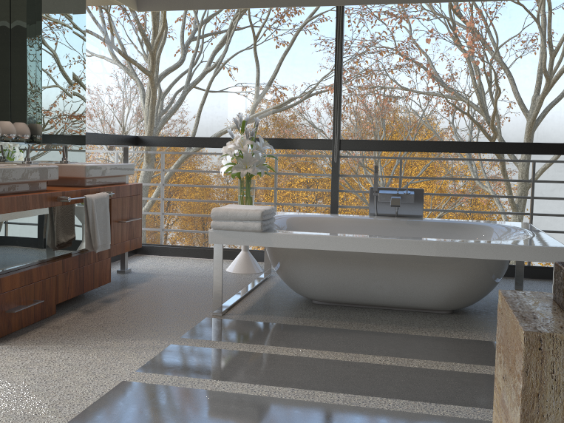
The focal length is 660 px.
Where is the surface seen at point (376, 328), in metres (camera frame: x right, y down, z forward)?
(0.52, 0.65, 3.66)

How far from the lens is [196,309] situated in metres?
3.98

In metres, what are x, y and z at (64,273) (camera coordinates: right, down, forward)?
(-1.28, 0.36, 3.84)

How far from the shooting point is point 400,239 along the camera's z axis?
3596 mm

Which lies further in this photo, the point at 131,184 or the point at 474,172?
the point at 474,172

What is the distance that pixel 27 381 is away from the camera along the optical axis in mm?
2681

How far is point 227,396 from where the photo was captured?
2.58m

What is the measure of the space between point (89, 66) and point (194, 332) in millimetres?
4352

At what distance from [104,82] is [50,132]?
2.96 meters

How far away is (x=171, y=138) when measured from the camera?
5.83m

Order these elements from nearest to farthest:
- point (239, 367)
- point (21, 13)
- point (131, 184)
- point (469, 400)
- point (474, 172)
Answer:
point (469, 400) → point (239, 367) → point (21, 13) → point (131, 184) → point (474, 172)

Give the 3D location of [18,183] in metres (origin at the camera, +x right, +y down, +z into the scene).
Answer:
(-1.43, -0.15, 3.53)

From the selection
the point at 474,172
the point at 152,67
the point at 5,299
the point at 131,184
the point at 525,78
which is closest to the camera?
the point at 5,299

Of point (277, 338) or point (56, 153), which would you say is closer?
point (277, 338)

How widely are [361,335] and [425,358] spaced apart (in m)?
0.45

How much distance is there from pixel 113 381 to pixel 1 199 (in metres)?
1.15

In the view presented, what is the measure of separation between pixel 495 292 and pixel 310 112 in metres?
3.42

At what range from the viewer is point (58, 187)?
13.6ft

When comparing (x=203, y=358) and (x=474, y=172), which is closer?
(x=203, y=358)

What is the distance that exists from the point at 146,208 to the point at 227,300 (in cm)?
1501

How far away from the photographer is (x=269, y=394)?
2.62 meters

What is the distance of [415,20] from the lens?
7.13 m

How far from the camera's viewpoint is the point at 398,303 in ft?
13.2
